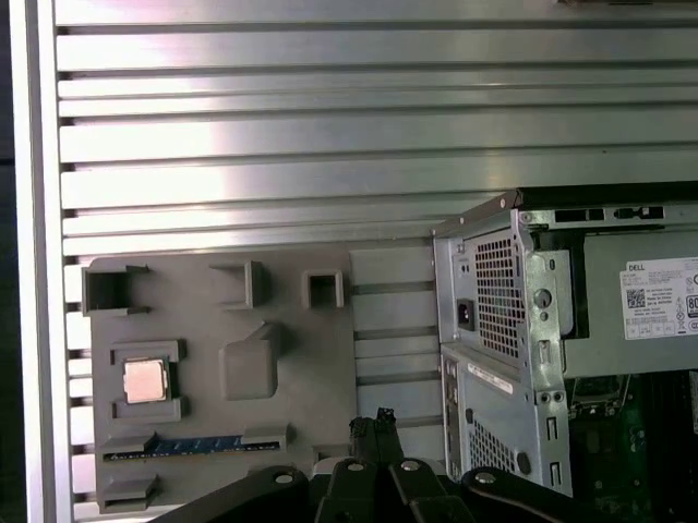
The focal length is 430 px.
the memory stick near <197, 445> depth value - 13.7 in
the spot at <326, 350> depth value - 14.7 in
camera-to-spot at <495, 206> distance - 9.6 in
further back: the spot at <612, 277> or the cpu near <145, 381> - the cpu near <145, 381>
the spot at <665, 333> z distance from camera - 9.3 in
